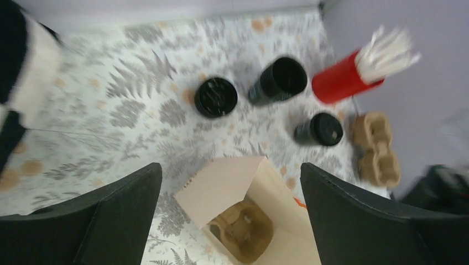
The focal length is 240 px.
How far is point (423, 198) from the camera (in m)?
0.180
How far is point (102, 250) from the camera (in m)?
0.082
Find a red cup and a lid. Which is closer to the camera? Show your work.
Red cup: at (337, 83), depth ≈ 62.2 cm
Lid: at (215, 99), depth ≈ 52.8 cm
Depths: 52.8 < 62.2
Closer: lid
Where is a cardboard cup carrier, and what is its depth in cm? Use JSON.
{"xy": [251, 228], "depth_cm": 51.1}
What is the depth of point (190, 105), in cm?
54.0
